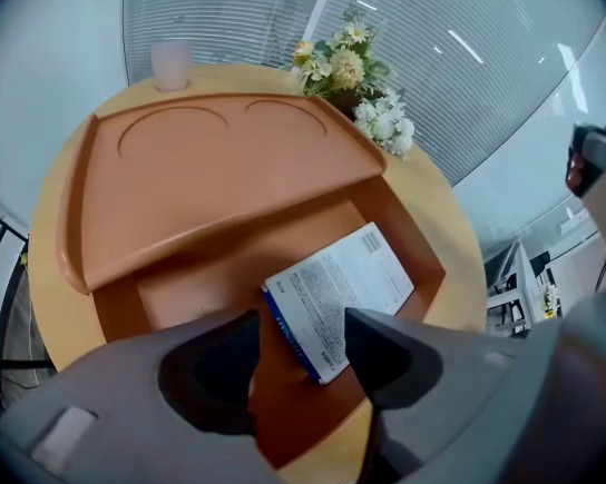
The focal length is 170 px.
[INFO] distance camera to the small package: 13.5 cm
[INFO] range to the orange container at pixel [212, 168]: 9.2 cm
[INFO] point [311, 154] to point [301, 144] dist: 1.4 cm
